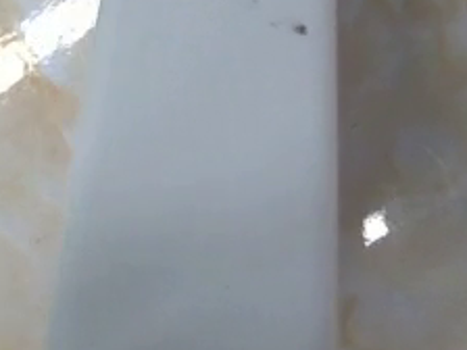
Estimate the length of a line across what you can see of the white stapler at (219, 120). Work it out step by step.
Actual size ≈ 2.8 cm
Edge pixels: (80, 120), (336, 120)
Size in the image = 336 − 80 = 256 px
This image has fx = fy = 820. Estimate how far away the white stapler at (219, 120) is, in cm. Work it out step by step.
Depth = focal length × actual size / size in the image = 820 × 2.8 / 256 = 9.0 cm
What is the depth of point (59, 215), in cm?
16.9
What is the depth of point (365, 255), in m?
0.168
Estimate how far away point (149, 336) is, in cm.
7.7
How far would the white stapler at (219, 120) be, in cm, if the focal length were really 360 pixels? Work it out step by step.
Depth = focal length × actual size / size in the image = 360 × 2.8 / 256 = 3.9 cm
